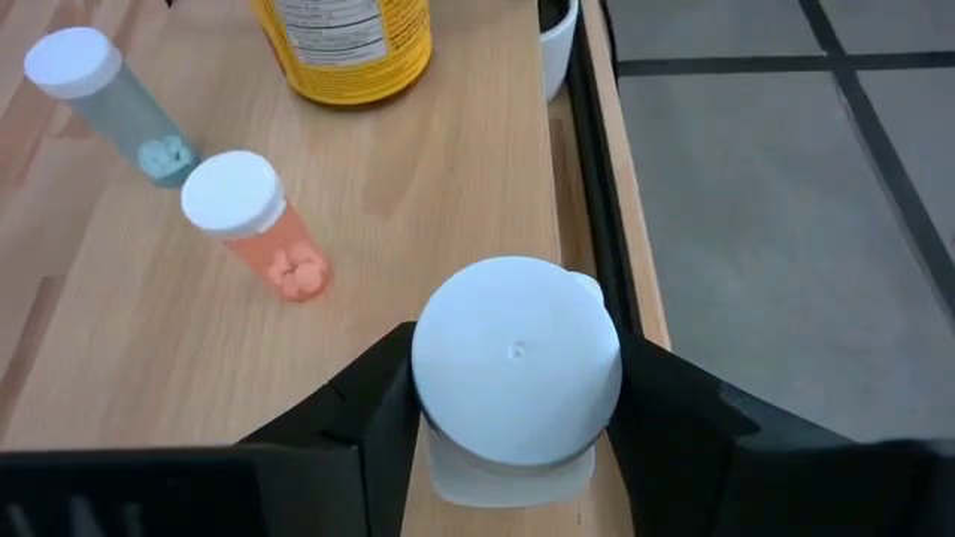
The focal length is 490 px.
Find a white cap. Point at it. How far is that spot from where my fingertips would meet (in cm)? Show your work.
Where the fingertips would meet: at (520, 349), depth ≈ 10.9 cm
White cap: at (75, 60), depth ≈ 16.1 cm
Ahead = object depth - fingertip depth = 16.1 - 10.9 = 5.2 cm
Right of the fingertips ≈ -14.4 cm
Down from the fingertips ≈ -8.7 cm
Straight-line distance = √(ahead² + right² + down²) = √(5.2² + (-14.4)² + (-8.7)²) = 17.6 cm
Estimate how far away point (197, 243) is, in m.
0.20
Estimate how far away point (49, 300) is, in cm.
34.9
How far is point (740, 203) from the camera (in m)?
1.37
